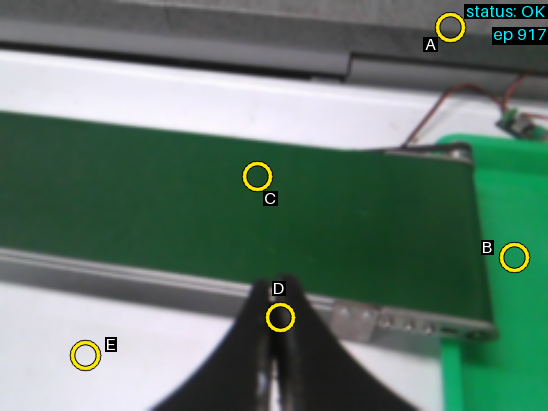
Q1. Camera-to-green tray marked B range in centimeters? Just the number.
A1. 39.4

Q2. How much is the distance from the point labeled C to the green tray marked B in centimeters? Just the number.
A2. 24.9

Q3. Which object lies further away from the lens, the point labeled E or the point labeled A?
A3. point labeled A

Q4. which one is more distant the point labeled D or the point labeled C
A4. point labeled C

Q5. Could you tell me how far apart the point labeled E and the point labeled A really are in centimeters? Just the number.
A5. 48.1

